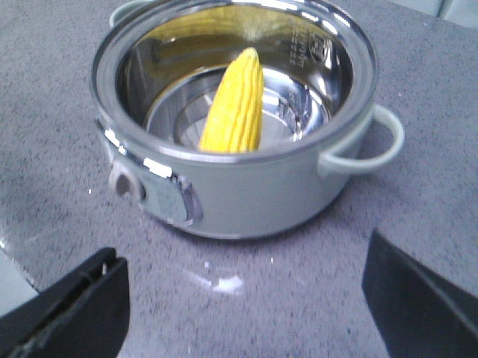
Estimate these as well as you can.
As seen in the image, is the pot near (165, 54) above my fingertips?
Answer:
Yes
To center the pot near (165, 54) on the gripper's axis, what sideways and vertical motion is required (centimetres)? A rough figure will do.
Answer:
Left: 8 centimeters, up: 5 centimeters
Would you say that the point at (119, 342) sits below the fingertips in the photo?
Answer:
Yes
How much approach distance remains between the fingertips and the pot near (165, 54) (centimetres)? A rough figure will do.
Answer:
30 centimeters
